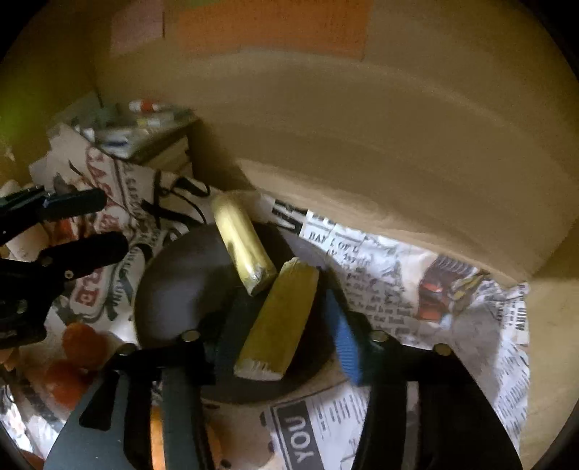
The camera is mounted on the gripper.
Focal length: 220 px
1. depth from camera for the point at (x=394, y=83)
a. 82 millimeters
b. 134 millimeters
b
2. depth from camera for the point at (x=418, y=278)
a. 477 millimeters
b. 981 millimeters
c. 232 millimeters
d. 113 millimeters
c
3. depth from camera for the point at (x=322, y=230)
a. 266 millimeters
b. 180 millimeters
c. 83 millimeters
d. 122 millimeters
a
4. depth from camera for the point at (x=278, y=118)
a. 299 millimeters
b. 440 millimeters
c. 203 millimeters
c
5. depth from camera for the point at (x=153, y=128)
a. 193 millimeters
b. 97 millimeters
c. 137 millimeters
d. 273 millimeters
a
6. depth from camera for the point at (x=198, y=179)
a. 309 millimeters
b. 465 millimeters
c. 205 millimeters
a
